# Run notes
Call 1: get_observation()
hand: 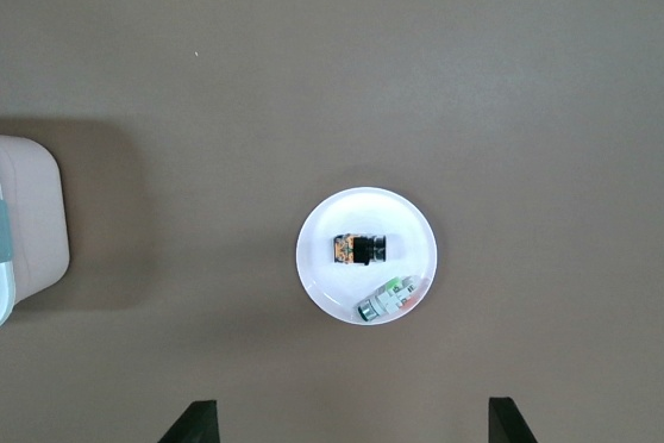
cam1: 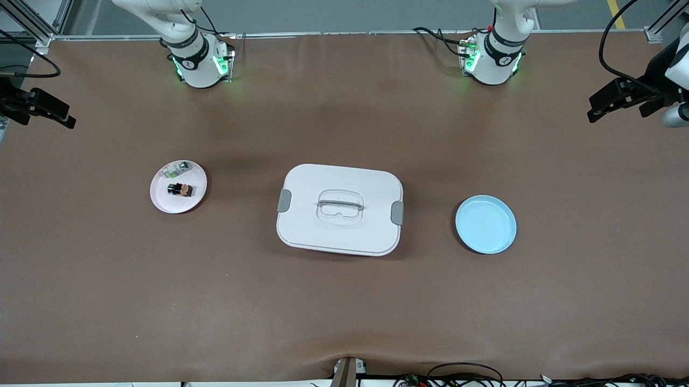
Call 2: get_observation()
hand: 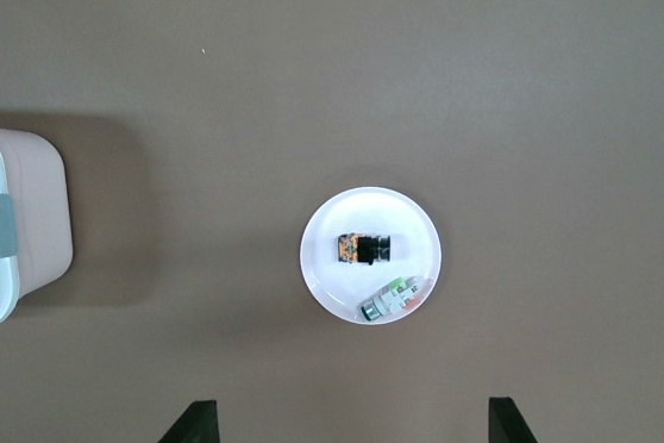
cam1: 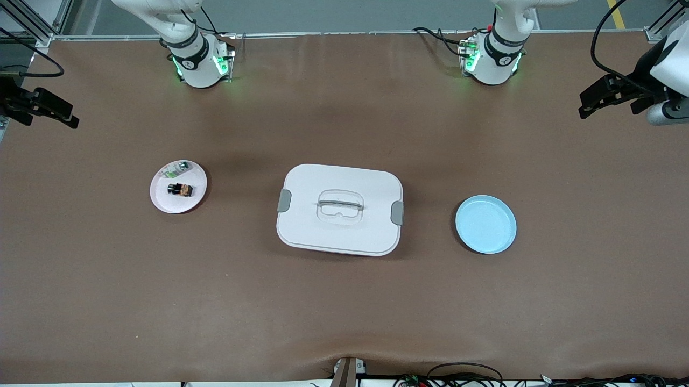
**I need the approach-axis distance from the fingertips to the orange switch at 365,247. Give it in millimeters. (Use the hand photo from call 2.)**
428

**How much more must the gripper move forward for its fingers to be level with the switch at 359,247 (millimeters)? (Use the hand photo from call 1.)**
428

